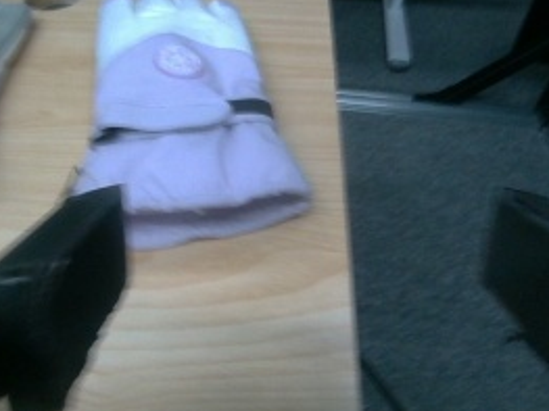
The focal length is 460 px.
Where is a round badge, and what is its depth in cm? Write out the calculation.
Position in the image: (178, 61)
Edge pixels: (155, 60), (201, 60)
Size in pixels = 201 - 155 = 46 px
True size ≈ 2.7 cm
Distance = focal length · true size / size in pixels = 460 · 2.7 / 46 = 27.0 cm
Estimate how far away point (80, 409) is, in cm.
17.5
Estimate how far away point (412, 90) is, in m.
1.366
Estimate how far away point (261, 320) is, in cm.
20.1
